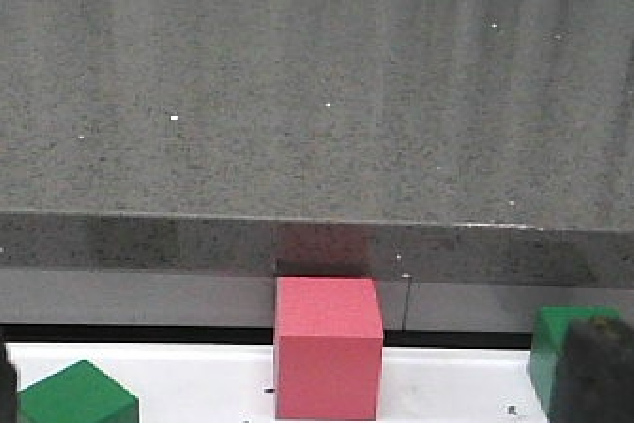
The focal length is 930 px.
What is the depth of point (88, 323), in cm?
60.2
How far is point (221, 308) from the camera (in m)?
0.601
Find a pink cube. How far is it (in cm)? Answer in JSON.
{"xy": [327, 319], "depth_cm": 53.2}
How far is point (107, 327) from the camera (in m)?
0.604
